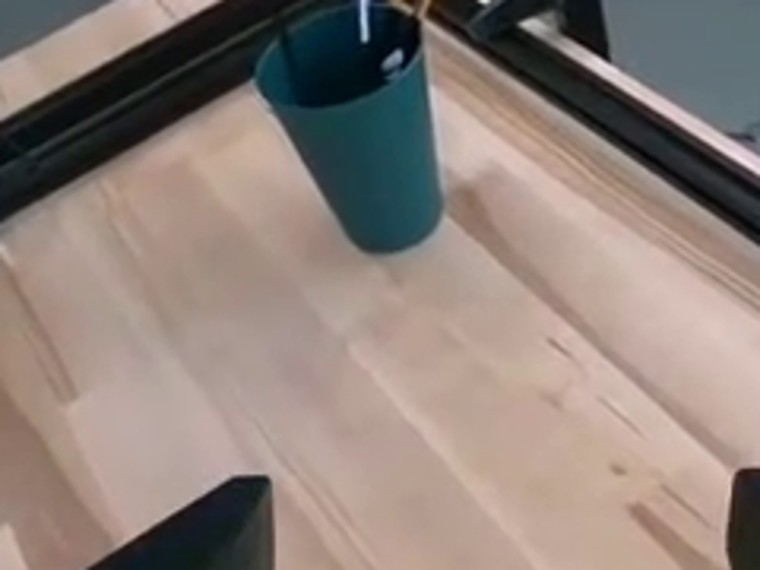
The dark cup is approximately 6.6 cm in width.
In camera coordinates, the dark cup has a depth of 46.7 cm.
The longest side of the dark cup is approximately 11.8 cm.
